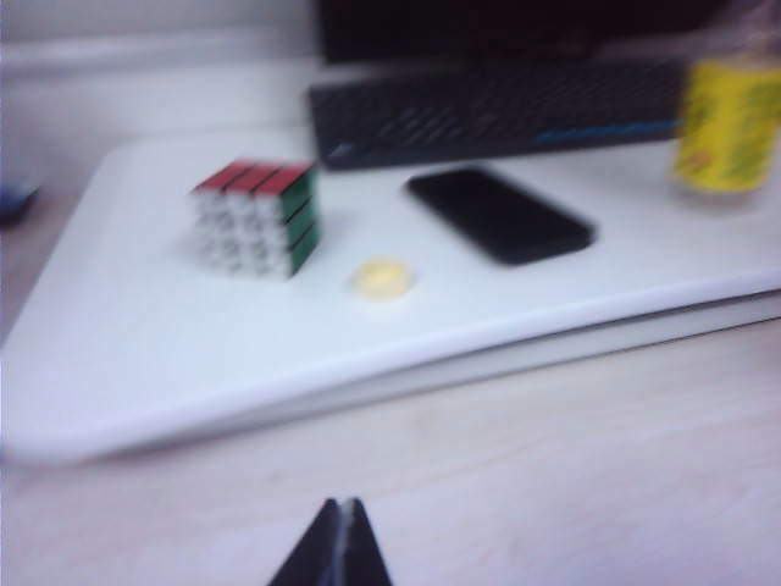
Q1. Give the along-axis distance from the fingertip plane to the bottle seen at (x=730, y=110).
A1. 12.8 in

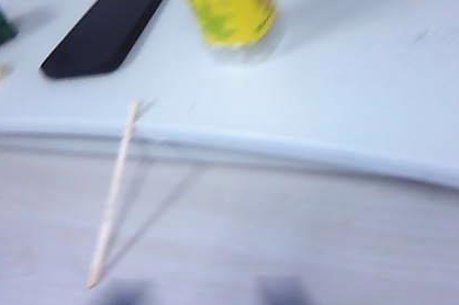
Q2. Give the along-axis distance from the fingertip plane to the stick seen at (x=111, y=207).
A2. 8.7 in

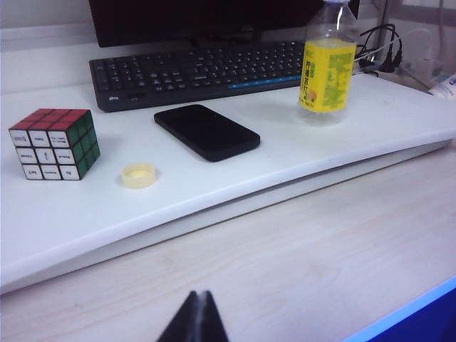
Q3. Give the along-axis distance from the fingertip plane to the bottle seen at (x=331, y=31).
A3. 14.4 in

